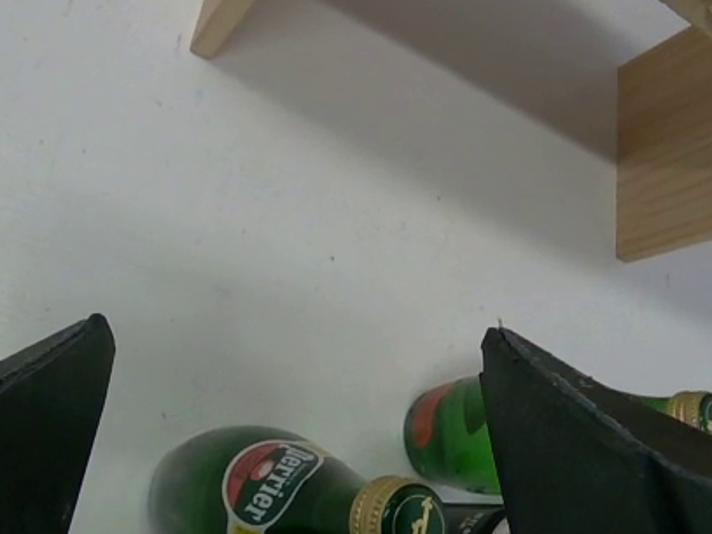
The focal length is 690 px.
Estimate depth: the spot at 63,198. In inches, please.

That's 13.8 inches.

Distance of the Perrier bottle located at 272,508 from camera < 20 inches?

yes

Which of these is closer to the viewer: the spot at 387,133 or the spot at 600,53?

The spot at 387,133.

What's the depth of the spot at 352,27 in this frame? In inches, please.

I'd estimate 19.1 inches.

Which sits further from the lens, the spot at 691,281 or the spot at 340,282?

I'd go with the spot at 691,281.

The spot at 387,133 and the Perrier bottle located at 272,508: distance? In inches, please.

About 11.9 inches.

